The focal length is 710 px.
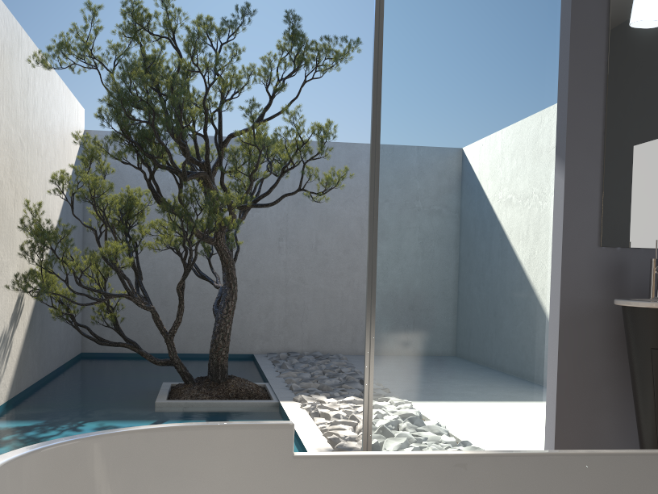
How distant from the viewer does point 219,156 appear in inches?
222

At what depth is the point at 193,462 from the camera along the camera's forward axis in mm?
1531

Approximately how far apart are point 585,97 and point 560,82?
14cm

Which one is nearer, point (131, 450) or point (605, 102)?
point (131, 450)

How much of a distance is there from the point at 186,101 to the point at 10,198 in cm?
161

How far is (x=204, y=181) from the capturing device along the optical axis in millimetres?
6124

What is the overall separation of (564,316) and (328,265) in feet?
19.6

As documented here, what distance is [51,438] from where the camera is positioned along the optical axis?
4.45m

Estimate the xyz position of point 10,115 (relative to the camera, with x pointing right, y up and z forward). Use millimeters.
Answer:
(-2468, 1015, 5522)

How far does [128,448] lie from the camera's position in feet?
4.79

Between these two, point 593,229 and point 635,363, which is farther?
point 593,229

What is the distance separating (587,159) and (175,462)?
2603 millimetres

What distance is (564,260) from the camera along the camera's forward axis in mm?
3390

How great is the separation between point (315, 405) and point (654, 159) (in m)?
3.09

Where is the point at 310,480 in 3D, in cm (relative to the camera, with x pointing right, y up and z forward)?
(-4, -53, 159)

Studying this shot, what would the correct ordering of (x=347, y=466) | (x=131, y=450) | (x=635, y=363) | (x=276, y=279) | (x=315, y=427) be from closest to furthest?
(x=131, y=450)
(x=347, y=466)
(x=635, y=363)
(x=315, y=427)
(x=276, y=279)

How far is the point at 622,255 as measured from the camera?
3.44 m

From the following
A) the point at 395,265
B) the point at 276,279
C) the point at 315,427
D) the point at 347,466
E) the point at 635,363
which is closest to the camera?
the point at 347,466

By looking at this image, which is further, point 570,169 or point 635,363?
point 570,169

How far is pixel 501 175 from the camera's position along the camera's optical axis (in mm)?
3474

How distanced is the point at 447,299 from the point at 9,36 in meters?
4.09

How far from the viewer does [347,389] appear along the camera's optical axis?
622 centimetres

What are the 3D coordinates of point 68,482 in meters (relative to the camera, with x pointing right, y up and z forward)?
(-0.51, -0.46, 1.35)
